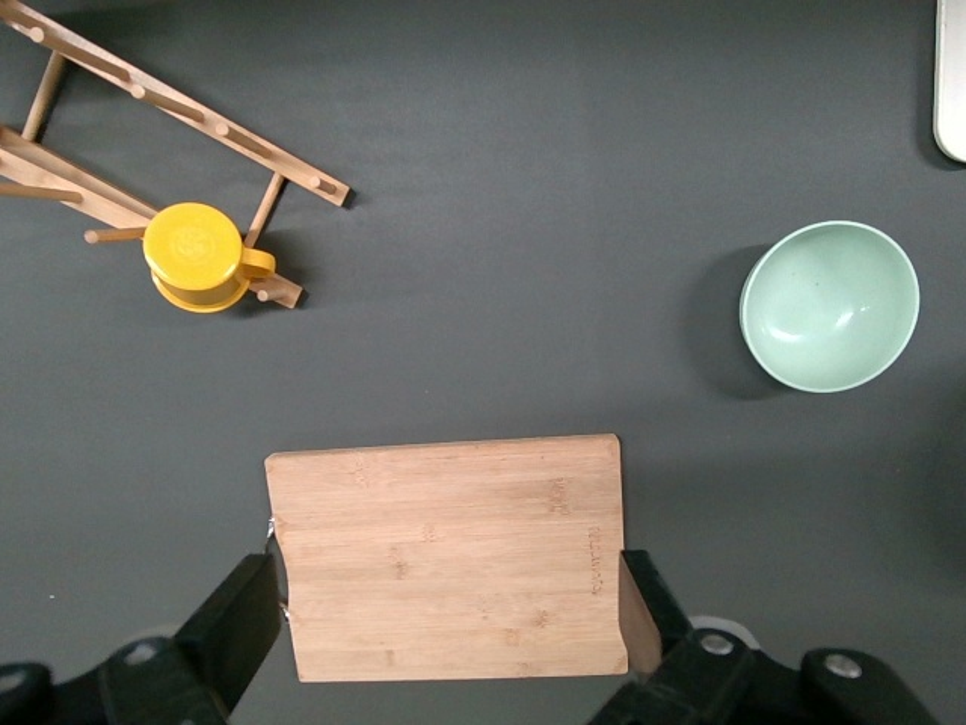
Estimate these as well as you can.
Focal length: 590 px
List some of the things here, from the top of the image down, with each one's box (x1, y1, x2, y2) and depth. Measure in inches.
1. wooden mug rack: [0, 0, 350, 308]; 18.1 in
2. yellow mug: [143, 202, 276, 313]; 16.9 in
3. mint green bowl: [740, 221, 919, 393]; 19.5 in

